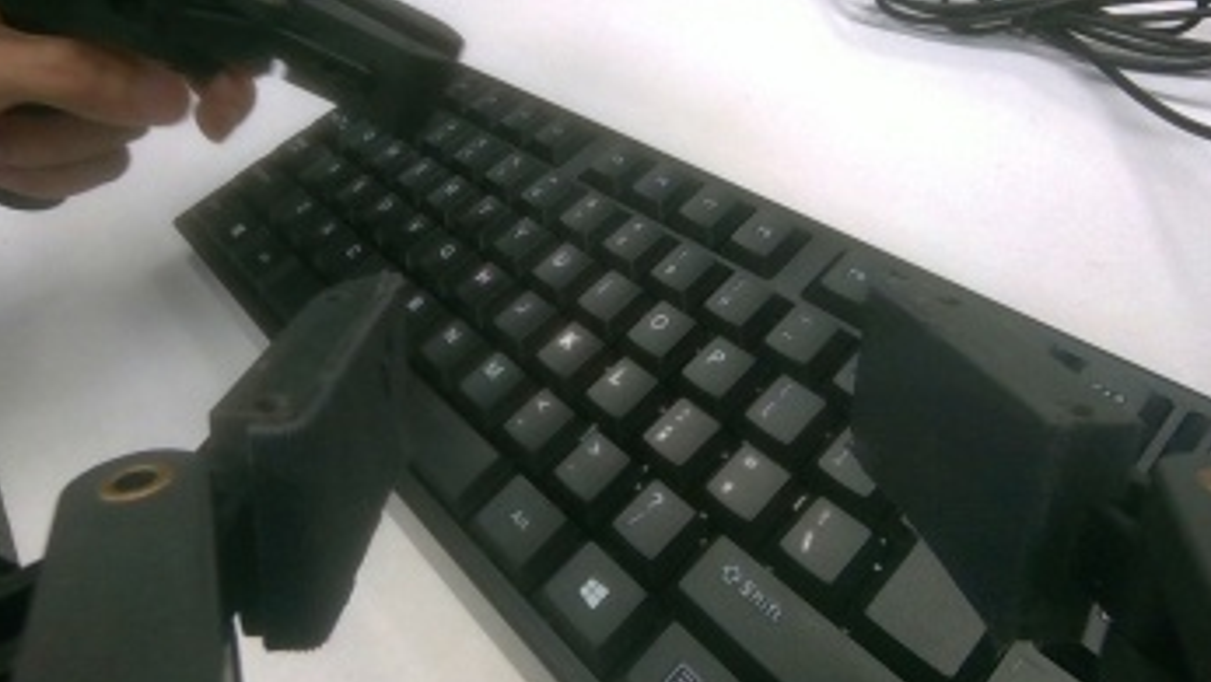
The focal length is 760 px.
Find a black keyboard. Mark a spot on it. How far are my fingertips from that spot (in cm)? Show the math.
Where the fingertips would meet: at (622, 317), depth ≈ 11.2 cm
Black keyboard: at (642, 491), depth ≈ 16.4 cm
Forward = object depth - fingertip depth = 16.4 - 11.2 = 5.2 cm
Right of the fingertips ≈ 0.8 cm
Down from the fingertips ≈ 4.1 cm
Total distance = √(forward² + right² + down²) = √(5.2² + 0.8² + 4.1²) = 6.7 cm
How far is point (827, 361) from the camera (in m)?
0.176
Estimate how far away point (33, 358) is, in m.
0.277
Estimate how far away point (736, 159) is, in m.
0.264
